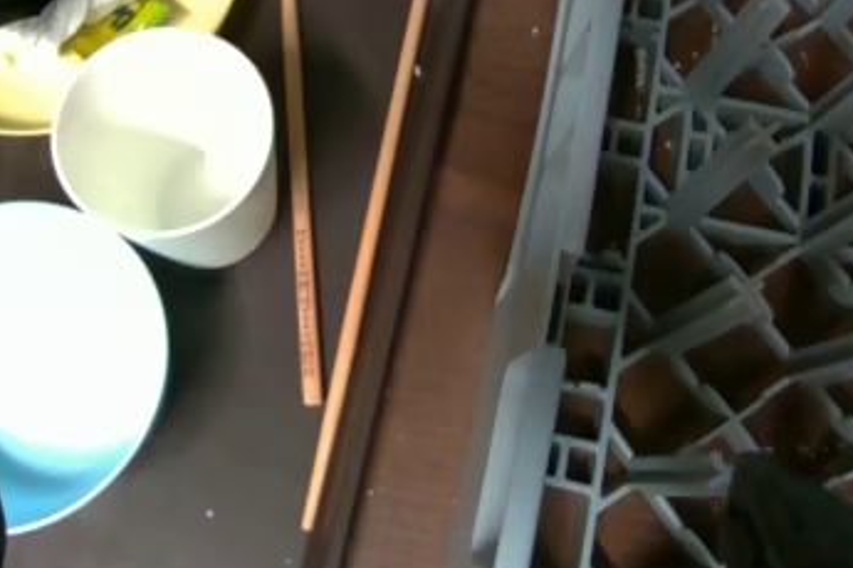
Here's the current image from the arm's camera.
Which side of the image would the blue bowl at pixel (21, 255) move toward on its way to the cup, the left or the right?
Right
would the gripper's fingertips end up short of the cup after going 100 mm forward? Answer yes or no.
Yes
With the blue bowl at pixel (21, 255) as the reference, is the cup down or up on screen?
Up
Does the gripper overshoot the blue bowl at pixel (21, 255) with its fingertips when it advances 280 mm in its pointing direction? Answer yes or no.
Yes
